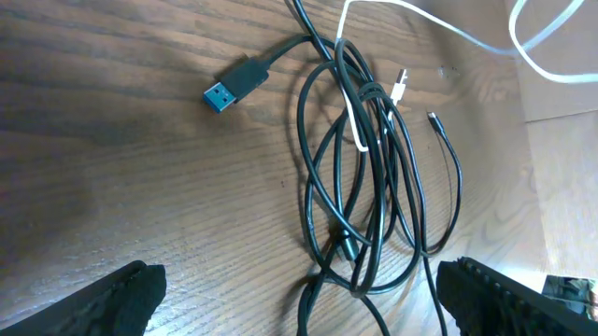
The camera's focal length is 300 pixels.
- How far laterally do the gripper fingers have to travel to be aligned with the blue USB plug at (229, 86), in centimeters?
= left: 3.8
- How much further along its pointing direction must the tool tip go to reach the level of the blue USB plug at (229, 86), in centimeters? Digits only.
= 9.5
